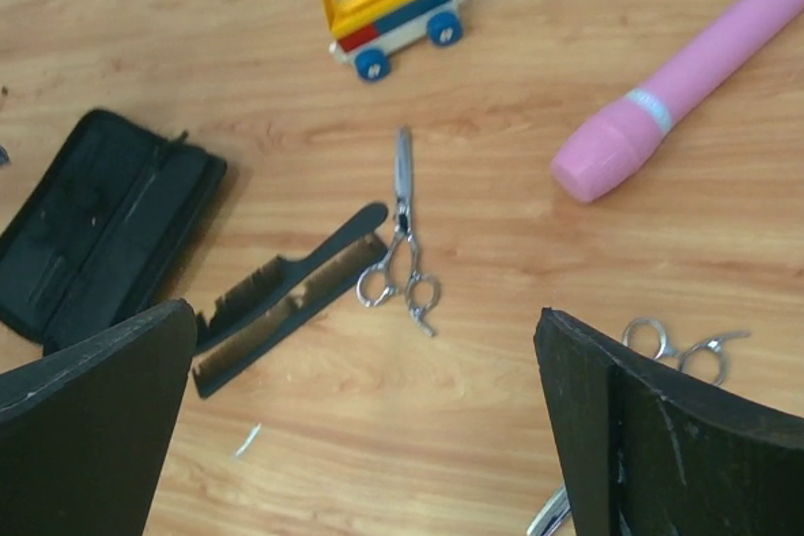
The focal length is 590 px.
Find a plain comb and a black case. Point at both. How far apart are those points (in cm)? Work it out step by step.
Plain comb: pixel (289, 289), depth ≈ 44.8 cm
Black case: pixel (93, 241), depth ≈ 52.9 cm
Difference in the image plane ≈ 19.6 cm
Depth difference = 52.9 - 44.8 = 8.1 cm
Total distance = √(difference in the image plane² + depth difference²) = √(19.6² + 8.1²) = 21.2 cm
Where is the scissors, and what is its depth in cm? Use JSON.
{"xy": [406, 236], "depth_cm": 42.7}
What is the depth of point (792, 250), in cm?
33.2
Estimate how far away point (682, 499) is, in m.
0.077
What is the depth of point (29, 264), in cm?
54.5
